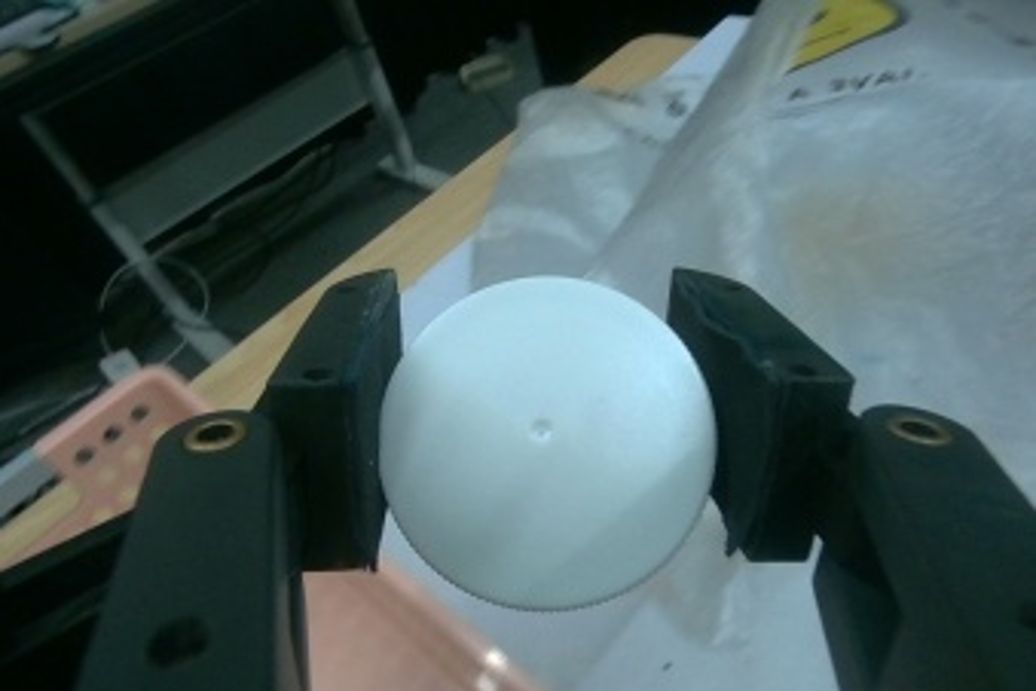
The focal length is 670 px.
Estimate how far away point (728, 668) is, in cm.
24.7
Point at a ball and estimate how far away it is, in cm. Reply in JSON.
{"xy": [545, 444], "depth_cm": 8.7}
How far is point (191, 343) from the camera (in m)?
1.566
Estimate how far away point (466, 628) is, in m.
0.195
